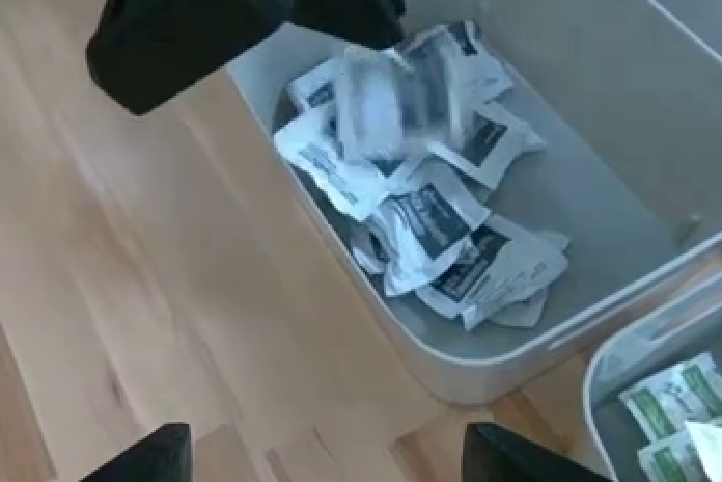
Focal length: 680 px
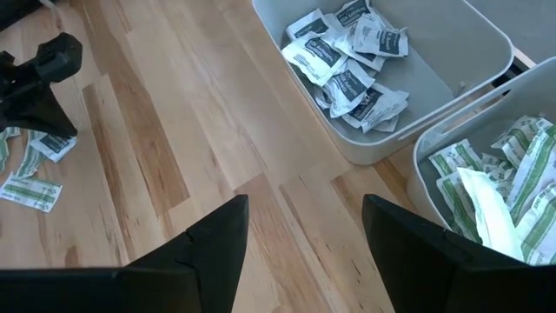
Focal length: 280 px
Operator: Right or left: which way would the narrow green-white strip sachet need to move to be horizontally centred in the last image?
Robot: right
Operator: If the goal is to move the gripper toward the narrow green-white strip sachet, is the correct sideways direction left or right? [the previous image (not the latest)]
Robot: right
